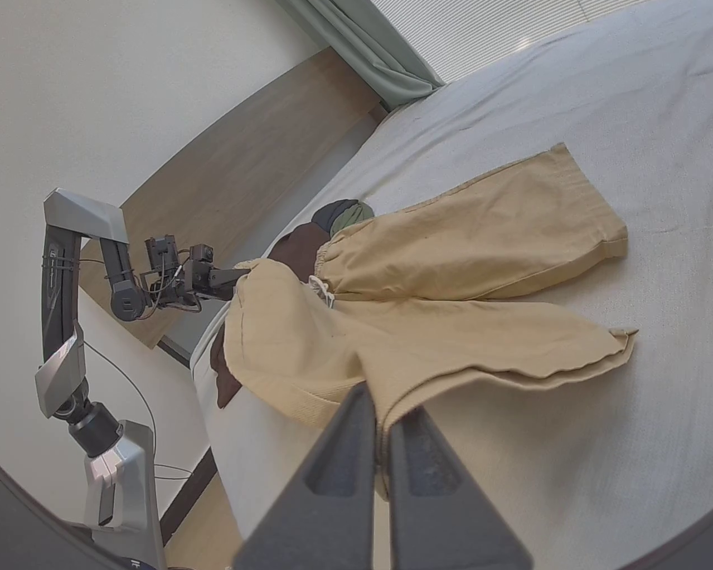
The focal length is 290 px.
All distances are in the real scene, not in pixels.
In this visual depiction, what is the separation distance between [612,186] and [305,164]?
1099 millimetres

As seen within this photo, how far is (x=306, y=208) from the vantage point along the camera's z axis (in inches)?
40.80

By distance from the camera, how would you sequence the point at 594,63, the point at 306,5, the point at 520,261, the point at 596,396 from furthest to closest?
the point at 306,5
the point at 594,63
the point at 520,261
the point at 596,396

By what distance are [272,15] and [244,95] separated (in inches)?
19.59

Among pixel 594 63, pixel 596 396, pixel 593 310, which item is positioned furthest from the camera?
pixel 594 63

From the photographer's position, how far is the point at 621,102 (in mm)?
266

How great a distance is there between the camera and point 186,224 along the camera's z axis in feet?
2.98

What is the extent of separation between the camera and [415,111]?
3.265 ft

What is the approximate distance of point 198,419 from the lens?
100.4 cm

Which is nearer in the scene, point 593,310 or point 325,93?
point 593,310

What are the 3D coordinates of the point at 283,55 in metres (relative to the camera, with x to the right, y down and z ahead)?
(-0.359, -1.028, 1.050)

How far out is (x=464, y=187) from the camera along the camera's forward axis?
0.39 m

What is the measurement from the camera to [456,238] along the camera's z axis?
1.134 feet

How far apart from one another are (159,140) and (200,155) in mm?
171

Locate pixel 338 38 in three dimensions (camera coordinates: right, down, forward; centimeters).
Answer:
(-10.1, -107.7, 99.3)

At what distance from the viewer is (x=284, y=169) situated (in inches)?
42.21

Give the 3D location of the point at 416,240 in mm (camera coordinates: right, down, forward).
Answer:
(85, -63, 405)

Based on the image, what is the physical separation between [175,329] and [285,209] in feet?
1.97

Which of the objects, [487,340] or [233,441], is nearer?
[487,340]

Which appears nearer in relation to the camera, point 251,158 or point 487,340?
point 487,340

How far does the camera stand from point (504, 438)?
19.2 cm

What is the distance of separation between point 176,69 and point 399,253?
3.873ft

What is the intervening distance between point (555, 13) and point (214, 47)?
1.37 metres
